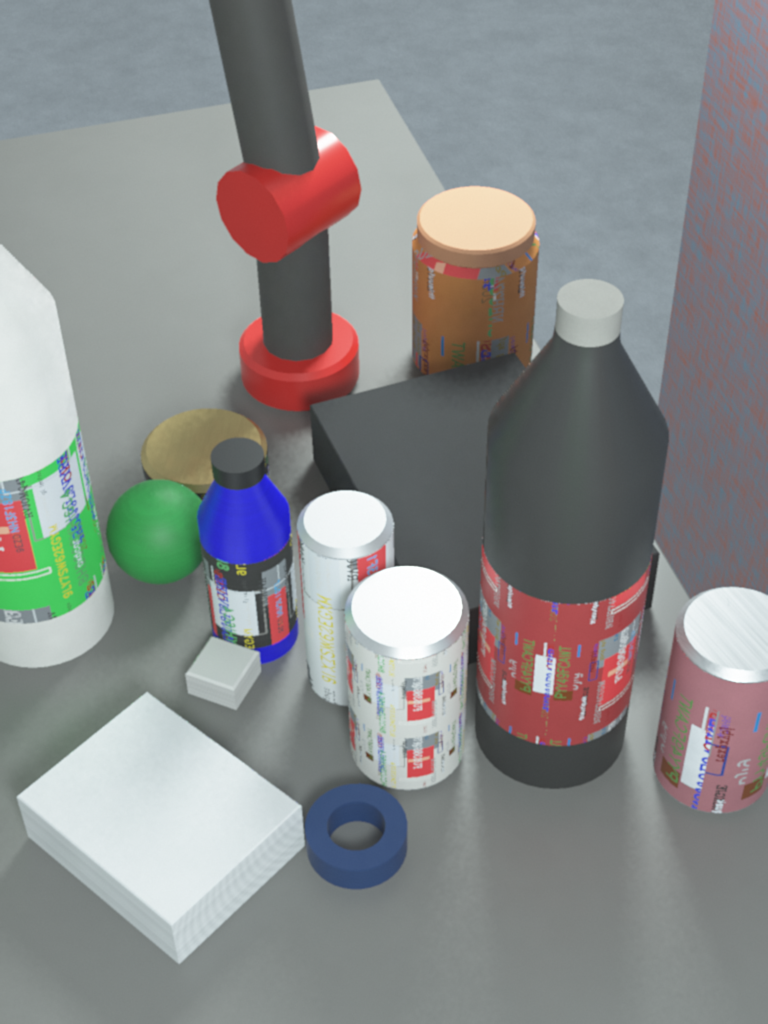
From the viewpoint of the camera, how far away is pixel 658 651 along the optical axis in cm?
97.0

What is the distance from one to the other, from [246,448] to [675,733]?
0.284 meters

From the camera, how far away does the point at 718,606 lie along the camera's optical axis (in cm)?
83.2

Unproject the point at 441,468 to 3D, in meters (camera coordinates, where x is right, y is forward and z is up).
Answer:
(0.037, 1.018, 0.028)

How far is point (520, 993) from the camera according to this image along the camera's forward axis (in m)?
0.807

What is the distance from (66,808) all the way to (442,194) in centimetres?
51.4

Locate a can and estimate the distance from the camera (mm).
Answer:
(331,573), 859 mm

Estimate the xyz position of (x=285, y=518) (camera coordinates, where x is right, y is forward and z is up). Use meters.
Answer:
(-0.057, 0.908, -0.004)

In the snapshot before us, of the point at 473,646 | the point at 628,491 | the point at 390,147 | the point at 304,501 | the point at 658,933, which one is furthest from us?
the point at 390,147

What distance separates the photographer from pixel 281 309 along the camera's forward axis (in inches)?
43.08

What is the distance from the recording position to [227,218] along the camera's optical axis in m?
1.056

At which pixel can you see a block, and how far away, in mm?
[223,672], 936 mm

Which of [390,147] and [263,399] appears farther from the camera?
[390,147]

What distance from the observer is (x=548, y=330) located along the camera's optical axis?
2.624 metres

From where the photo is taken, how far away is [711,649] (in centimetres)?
81.0

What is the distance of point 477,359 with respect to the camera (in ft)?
3.689

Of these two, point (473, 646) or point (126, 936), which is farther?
point (473, 646)

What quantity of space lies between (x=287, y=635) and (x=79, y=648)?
0.422 ft

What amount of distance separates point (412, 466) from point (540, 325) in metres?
1.657
